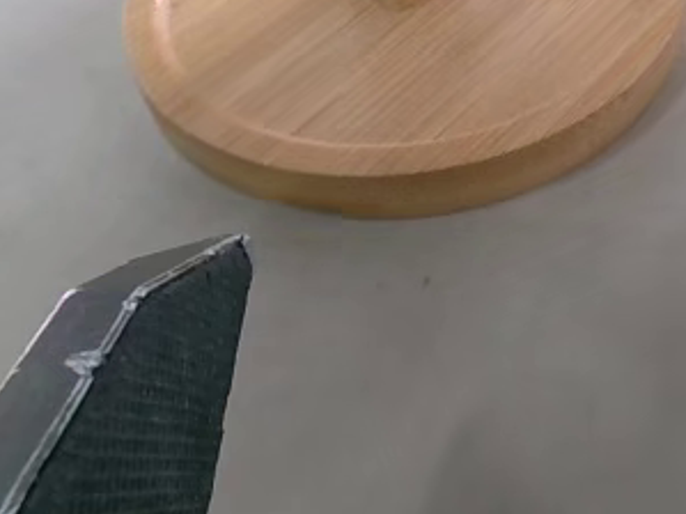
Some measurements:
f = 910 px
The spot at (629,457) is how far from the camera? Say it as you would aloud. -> one hundred twenty-five millimetres
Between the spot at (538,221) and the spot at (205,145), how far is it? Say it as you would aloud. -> sixty-three millimetres
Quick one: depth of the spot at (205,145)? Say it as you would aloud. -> one hundred seventy-two millimetres
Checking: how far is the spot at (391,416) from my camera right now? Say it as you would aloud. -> one hundred thirty-eight millimetres
